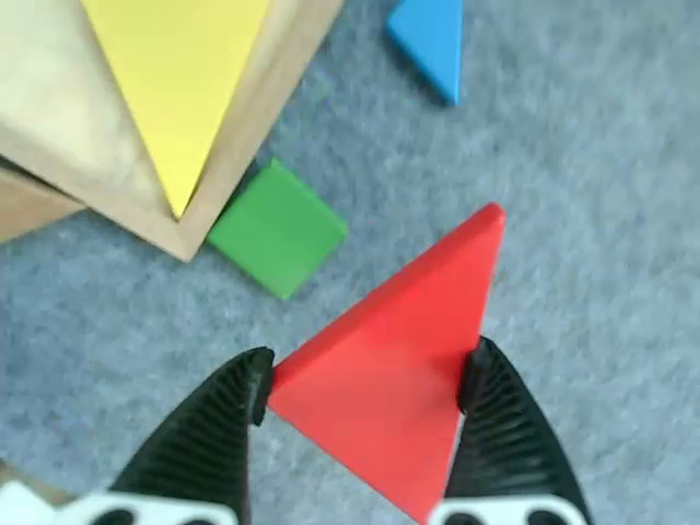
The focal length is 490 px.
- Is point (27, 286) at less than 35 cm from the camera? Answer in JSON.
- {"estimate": true}
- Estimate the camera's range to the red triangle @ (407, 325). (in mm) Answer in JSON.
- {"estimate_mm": 117}
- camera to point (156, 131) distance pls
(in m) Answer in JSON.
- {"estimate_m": 0.158}
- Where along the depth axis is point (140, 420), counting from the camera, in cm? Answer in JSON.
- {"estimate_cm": 19.6}
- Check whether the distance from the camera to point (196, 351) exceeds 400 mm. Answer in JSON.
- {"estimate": false}
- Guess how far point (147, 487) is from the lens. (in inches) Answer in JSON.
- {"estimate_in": 3.0}
